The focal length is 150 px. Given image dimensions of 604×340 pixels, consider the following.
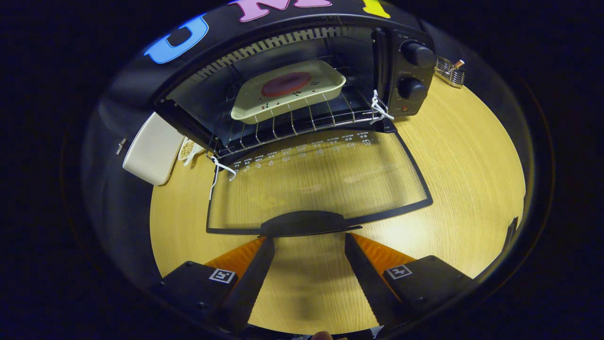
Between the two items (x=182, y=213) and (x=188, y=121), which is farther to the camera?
(x=182, y=213)

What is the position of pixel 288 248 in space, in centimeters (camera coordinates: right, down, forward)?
(-2.4, 10.6, 17.8)

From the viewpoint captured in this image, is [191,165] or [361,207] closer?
[361,207]

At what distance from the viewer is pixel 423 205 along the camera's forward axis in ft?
0.502

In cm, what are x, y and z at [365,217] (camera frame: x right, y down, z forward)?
(6.9, 5.6, 16.7)

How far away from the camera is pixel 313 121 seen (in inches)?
6.77

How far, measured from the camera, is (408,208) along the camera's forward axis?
0.516 feet

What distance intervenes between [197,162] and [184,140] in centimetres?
11.3

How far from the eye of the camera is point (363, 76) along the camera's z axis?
0.154 metres

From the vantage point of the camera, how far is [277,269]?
0.168m

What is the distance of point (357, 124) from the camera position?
0.177 metres

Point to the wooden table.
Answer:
(472, 160)

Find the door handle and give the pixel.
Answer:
(304, 222)

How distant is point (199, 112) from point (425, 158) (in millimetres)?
333

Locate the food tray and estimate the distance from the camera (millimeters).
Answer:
[288, 89], 167 millimeters

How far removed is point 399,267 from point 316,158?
187mm

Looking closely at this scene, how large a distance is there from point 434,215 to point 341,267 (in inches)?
5.69

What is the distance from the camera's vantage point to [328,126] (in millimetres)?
173

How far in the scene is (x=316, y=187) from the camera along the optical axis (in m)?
0.203

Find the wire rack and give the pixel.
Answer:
(292, 124)

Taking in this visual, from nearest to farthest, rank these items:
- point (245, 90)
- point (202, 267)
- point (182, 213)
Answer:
point (202, 267)
point (245, 90)
point (182, 213)
